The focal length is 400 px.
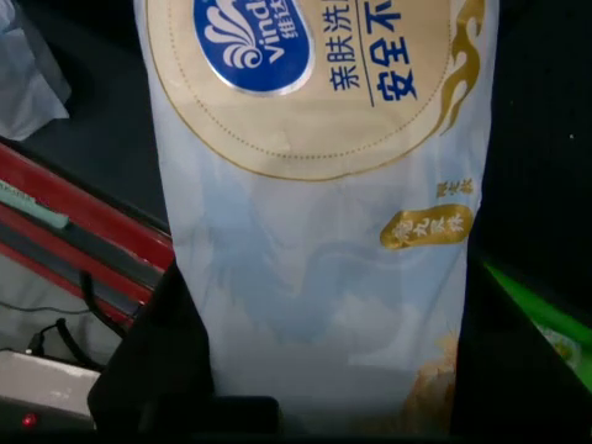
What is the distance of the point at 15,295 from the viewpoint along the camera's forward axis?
1.081m

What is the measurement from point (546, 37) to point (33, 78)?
1.454ft

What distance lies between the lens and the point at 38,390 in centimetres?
87.9

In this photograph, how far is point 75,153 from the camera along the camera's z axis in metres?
0.353

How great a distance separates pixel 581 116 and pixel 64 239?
77.4 cm

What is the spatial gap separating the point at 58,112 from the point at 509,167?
45.7 cm

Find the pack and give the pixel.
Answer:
[322,185]

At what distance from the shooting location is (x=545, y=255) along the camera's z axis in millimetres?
433

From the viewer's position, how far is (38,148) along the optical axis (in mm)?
350

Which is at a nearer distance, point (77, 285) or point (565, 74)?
point (565, 74)

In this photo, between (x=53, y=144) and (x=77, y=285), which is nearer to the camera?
(x=53, y=144)

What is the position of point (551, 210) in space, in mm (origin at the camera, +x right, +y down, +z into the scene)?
(275, -13, 448)

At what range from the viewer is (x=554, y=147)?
45.3 centimetres

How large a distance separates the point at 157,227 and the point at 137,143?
0.082m

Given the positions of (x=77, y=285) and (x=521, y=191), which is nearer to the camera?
(x=521, y=191)

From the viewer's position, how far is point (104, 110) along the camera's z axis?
372 mm

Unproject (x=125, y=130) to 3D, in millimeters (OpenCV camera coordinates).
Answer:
(-156, -84, 369)

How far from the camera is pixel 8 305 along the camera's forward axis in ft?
3.519
